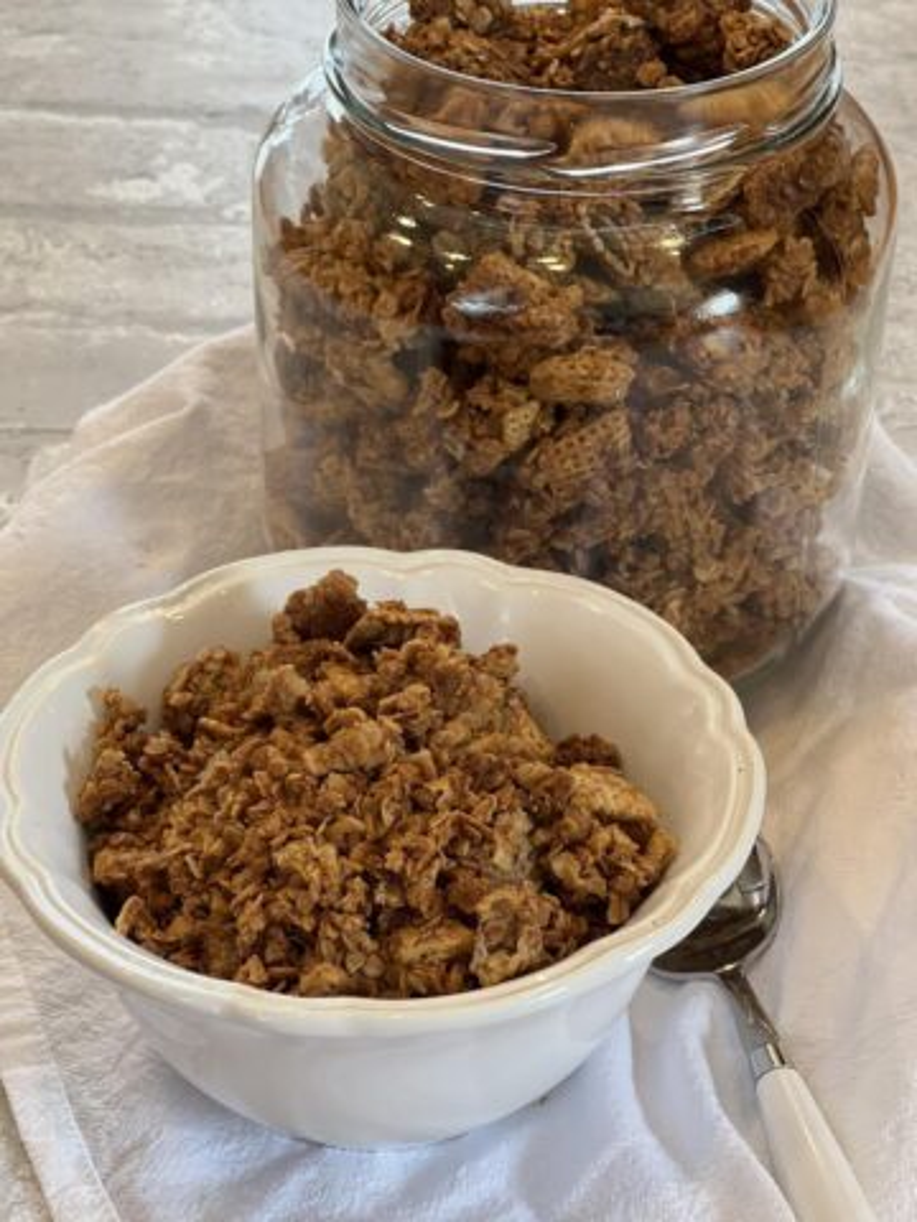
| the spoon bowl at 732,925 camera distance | 642 mm |
